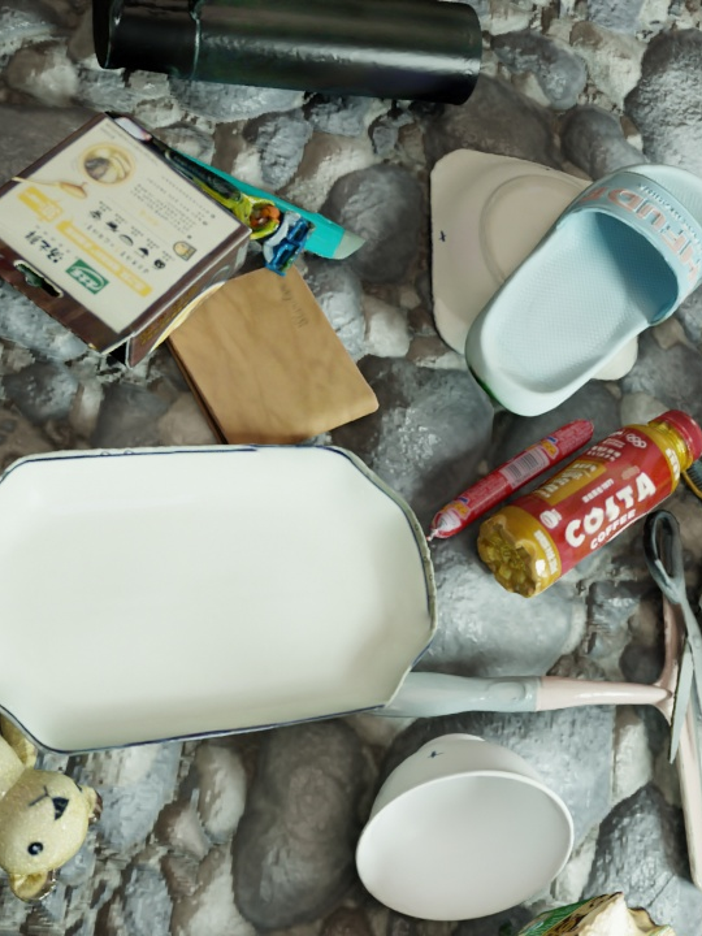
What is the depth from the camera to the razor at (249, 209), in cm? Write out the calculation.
Edges: (118, 114), (283, 275)
True size parallel to the image plane ≈ 14.1 cm
Size in pixels = √((283 − 118)² + (275 − 114)²) = 231 px
Focal length ≈ 1190 px
Depth = focal length × true size / size in pixels = 1190 × 14.1 / 231 = 72.6 cm
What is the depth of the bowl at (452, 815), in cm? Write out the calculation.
Edges: (357, 844), (574, 842)
True size parallel to the image plane ≈ 12.1 cm
Size in pixels = √((574 − 357)² + (844 − 842)²) = 217 px
Depth = focal length × true size / size in pixels = 1190 × 12.1 / 217 = 66.4 cm
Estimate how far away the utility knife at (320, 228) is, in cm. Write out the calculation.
Edges: (170, 153), (362, 245)
True size parallel to the image plane ≈ 13.5 cm
Size in pixels = √((362 − 170)² + (245 − 153)²) = 213 px
Depth = focal length × true size / size in pixels = 1190 × 13.5 / 213 = 75.4 cm
